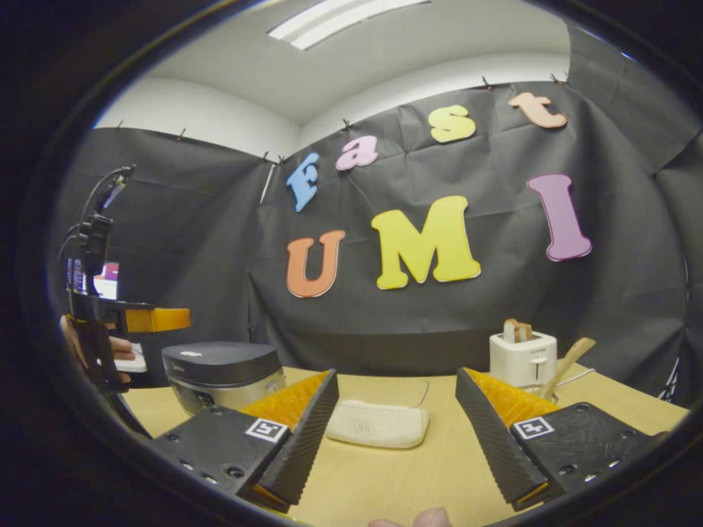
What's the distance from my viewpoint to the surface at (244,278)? The surface at (244,278) lies at roughly 1293 millimetres from the camera.
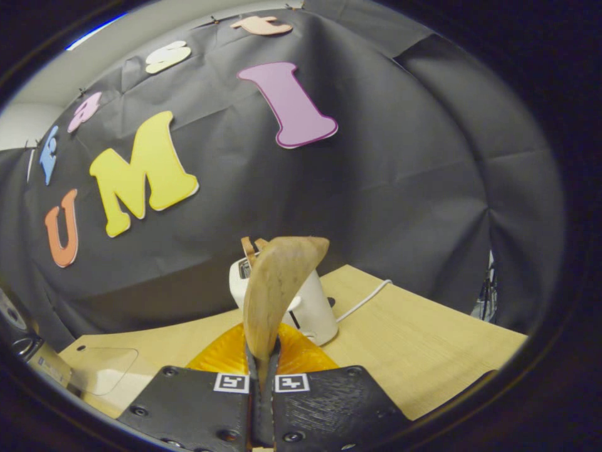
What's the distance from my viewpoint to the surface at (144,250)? The surface at (144,250) lies at roughly 447 millimetres from the camera.
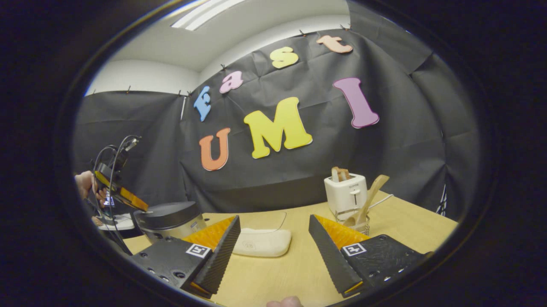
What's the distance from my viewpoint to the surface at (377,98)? The surface at (377,98) lies at roughly 490 millimetres from the camera.
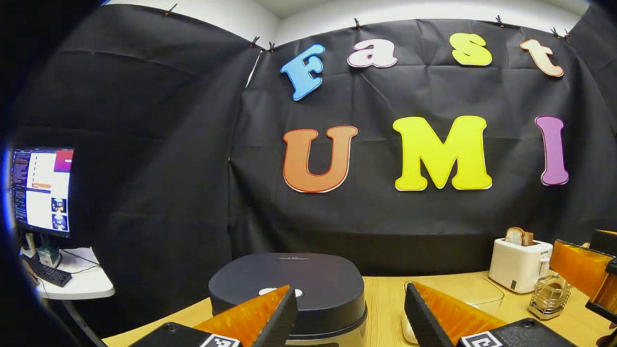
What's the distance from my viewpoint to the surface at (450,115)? The surface at (450,115) lies at roughly 643 millimetres from the camera.
